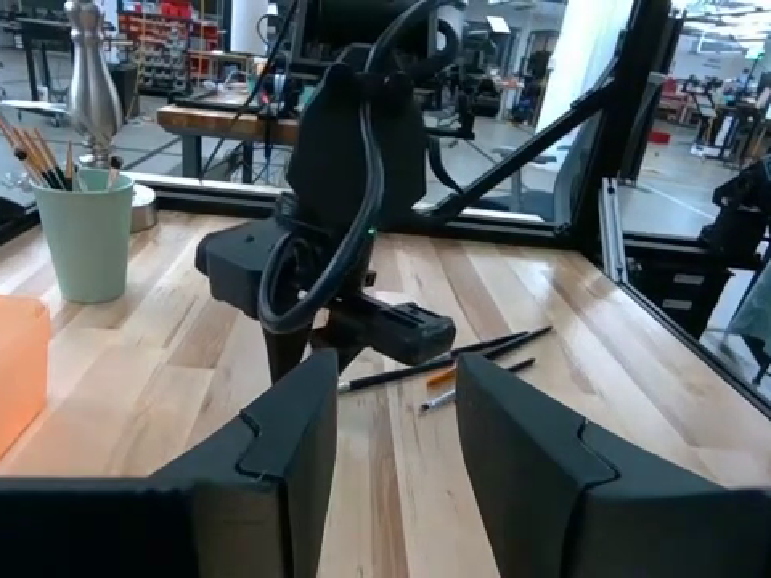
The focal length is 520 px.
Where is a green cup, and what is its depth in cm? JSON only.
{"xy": [85, 215], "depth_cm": 43.4}
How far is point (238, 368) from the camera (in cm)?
41.3
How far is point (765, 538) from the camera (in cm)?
3.7
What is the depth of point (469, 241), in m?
0.78
